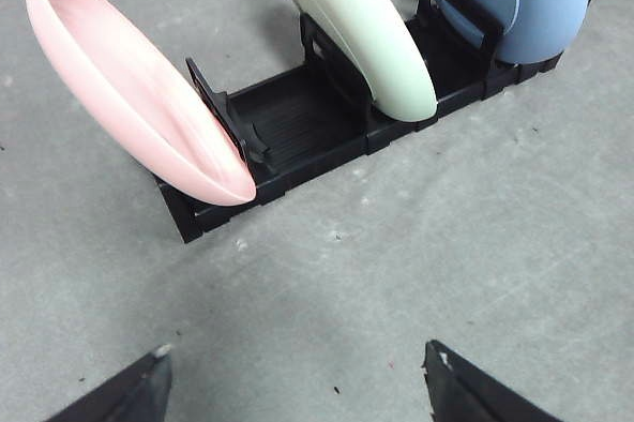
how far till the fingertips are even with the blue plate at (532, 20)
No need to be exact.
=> 13 in
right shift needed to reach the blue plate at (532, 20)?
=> yes
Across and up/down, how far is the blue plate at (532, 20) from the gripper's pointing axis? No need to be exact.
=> 7 in right, 4 in up
